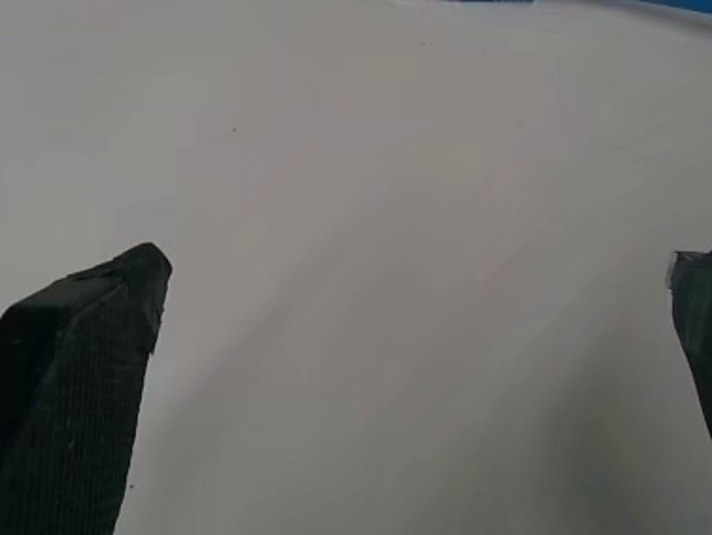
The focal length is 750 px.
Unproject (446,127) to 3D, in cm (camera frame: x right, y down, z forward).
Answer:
(2.2, -3.4, 18.1)

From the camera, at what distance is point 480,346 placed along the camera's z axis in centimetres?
14.9

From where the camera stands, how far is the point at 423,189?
0.173m

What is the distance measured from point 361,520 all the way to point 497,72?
0.113 meters

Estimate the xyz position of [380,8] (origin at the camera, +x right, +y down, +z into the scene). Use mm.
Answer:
(7, -73, 205)

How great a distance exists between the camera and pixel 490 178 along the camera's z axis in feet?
0.562

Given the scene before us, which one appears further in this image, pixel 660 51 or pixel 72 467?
pixel 660 51

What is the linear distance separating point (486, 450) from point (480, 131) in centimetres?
7.8

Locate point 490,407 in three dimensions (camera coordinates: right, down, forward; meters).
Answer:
(0.025, 0.026, 0.142)

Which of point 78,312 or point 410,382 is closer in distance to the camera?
point 78,312

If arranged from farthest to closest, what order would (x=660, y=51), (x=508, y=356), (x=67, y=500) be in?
(x=660, y=51) > (x=508, y=356) > (x=67, y=500)

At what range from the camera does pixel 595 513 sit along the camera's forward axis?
0.124 meters

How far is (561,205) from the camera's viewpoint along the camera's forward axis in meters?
0.164

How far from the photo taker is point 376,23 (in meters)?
0.202

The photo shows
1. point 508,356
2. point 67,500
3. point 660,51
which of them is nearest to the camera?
point 67,500

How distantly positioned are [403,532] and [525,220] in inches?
2.77

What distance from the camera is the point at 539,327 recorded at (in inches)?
5.82

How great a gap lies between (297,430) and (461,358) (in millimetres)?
35

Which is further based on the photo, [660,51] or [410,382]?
[660,51]

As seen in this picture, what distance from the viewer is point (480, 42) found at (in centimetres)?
19.2

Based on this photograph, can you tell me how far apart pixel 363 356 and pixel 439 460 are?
0.087 ft

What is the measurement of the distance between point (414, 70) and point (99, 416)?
13.7 cm

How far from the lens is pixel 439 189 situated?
6.79 inches
